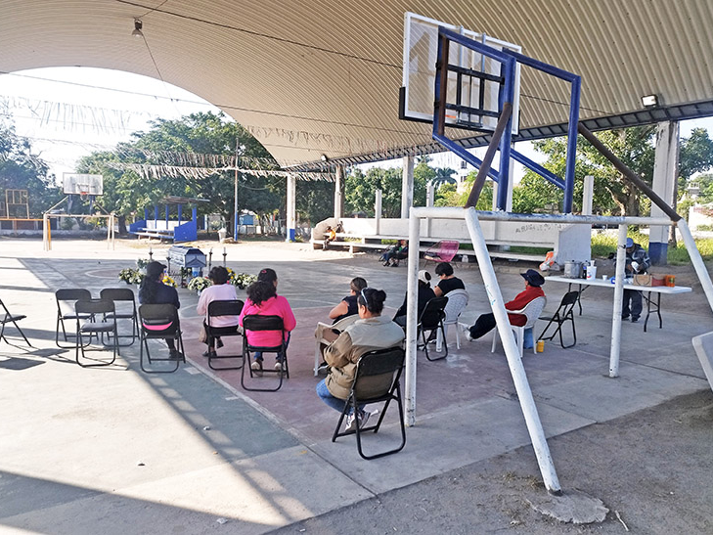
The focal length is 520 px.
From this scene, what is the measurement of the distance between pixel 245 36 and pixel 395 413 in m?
19.3

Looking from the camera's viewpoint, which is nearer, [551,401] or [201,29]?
[551,401]

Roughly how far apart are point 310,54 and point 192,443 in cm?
1948

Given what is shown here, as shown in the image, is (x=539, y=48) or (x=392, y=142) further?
(x=392, y=142)

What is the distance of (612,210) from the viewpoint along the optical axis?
29.2 meters

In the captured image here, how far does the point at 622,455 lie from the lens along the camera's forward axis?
3822mm

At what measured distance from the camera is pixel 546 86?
666 inches

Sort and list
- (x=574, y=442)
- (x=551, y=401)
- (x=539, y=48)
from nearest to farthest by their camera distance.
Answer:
(x=574, y=442)
(x=551, y=401)
(x=539, y=48)

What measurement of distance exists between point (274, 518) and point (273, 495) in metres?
0.25

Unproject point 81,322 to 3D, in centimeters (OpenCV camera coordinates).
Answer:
(-428, 85, 812)

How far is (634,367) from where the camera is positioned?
6.23 m

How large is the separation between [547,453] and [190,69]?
25377 mm

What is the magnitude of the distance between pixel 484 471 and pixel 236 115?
1102 inches

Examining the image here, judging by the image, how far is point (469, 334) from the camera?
276 inches

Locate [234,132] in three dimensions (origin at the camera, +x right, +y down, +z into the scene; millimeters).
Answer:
(-9371, -10347, 40032)

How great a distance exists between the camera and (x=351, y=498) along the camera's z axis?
10.1 feet

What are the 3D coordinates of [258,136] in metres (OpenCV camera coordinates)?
(-5.68, -7.62, 30.35)

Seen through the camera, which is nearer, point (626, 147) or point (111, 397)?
point (111, 397)

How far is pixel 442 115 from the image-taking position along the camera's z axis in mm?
4247

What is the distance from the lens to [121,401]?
4623 mm

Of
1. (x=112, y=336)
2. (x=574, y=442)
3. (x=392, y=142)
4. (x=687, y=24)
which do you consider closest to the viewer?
(x=574, y=442)

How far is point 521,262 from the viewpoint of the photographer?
1951 centimetres

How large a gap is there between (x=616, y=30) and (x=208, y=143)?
31758mm
